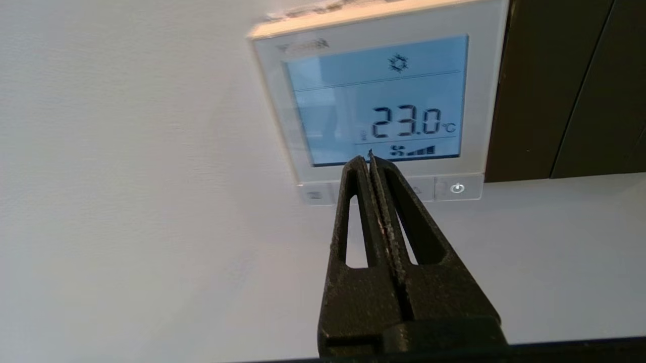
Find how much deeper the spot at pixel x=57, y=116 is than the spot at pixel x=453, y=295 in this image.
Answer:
10.4 centimeters
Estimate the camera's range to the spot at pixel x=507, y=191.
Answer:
16.7 centimeters
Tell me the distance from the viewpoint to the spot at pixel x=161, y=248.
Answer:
23.8 centimeters
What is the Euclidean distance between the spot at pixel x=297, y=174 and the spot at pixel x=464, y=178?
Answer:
7.5 centimeters
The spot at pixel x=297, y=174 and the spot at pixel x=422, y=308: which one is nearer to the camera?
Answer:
The spot at pixel x=422, y=308
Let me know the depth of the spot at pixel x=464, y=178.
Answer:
14.1 centimeters
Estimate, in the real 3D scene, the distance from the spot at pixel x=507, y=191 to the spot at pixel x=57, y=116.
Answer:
24.6 centimeters
